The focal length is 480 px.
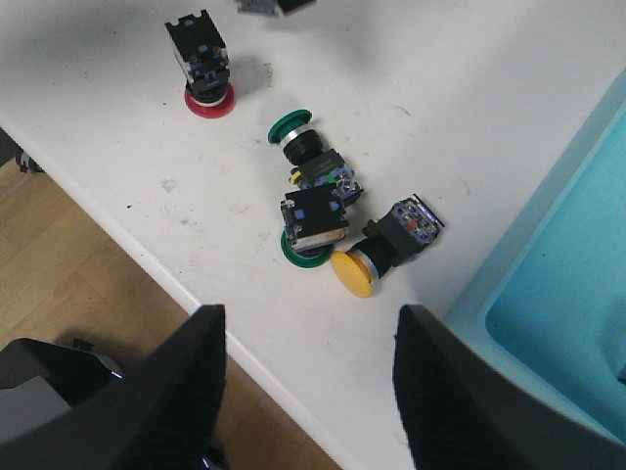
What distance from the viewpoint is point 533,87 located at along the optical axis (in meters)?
0.41

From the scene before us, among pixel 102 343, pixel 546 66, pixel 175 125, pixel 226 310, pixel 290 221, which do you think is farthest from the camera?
pixel 102 343

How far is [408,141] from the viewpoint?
38.5cm

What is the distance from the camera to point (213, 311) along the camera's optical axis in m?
0.11

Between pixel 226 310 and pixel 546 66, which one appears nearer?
pixel 226 310

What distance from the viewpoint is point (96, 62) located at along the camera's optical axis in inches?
14.41

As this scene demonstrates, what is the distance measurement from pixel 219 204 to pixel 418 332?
273 mm

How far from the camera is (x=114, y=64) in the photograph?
367mm

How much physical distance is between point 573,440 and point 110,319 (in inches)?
42.06

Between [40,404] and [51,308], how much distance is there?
0.31 metres

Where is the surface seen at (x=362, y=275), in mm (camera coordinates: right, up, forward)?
(34, -34, 314)

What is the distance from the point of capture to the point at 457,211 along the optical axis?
36.8 cm

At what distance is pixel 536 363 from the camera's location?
336 millimetres

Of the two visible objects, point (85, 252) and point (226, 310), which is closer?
point (226, 310)

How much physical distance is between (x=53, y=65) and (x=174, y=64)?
8.8 centimetres

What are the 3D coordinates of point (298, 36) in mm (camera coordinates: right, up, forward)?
(-9, 156, 404)

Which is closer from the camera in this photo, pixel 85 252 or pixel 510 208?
pixel 510 208

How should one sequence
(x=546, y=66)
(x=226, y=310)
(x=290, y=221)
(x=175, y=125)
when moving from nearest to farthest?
(x=290, y=221)
(x=226, y=310)
(x=175, y=125)
(x=546, y=66)

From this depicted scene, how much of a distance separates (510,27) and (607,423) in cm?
32.2

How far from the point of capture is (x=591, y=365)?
337mm

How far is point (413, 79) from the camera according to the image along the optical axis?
403 mm

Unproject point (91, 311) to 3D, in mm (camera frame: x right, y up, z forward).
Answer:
(-457, -184, 1016)

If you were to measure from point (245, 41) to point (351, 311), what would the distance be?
232 mm
